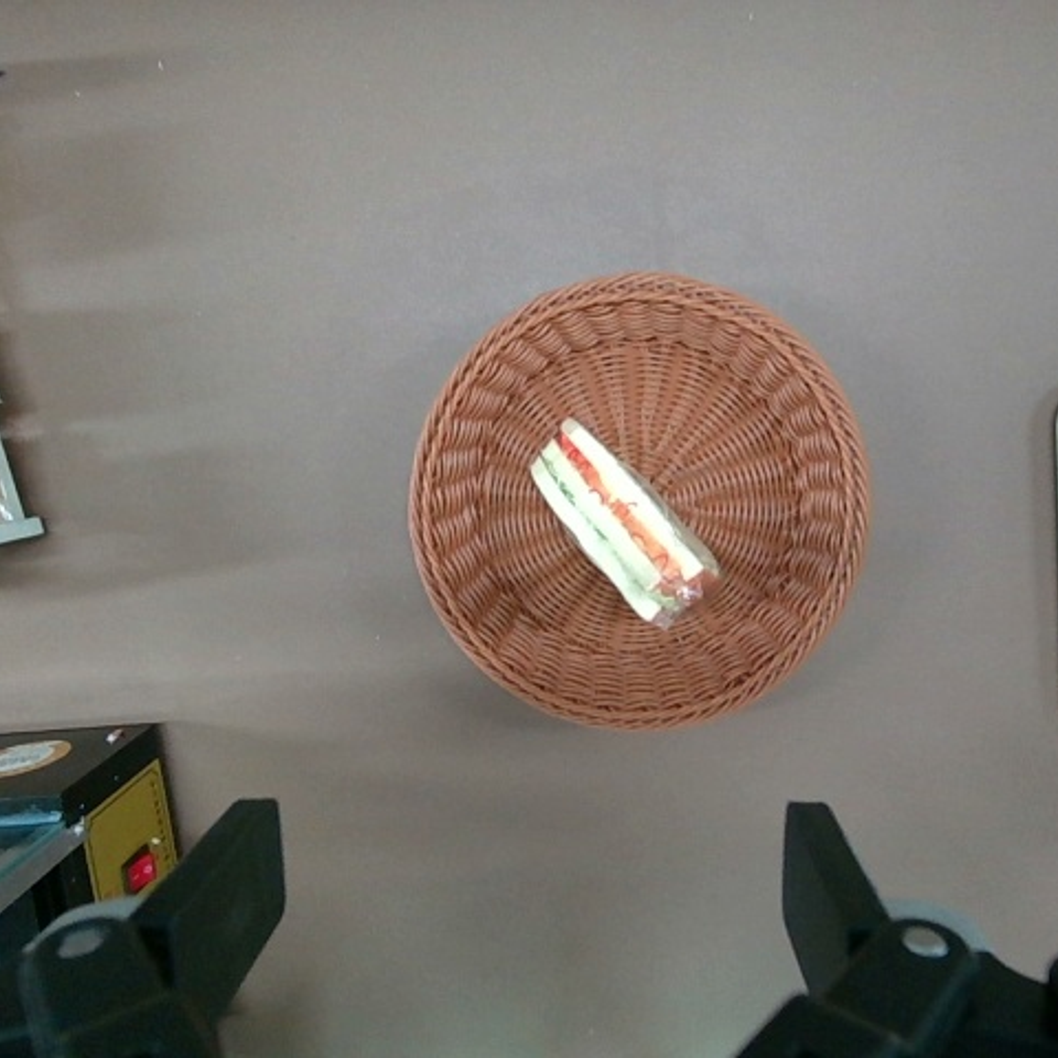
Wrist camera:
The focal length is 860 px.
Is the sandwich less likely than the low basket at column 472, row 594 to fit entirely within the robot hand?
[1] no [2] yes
1

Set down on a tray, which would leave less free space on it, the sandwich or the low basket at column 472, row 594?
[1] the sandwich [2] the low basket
2

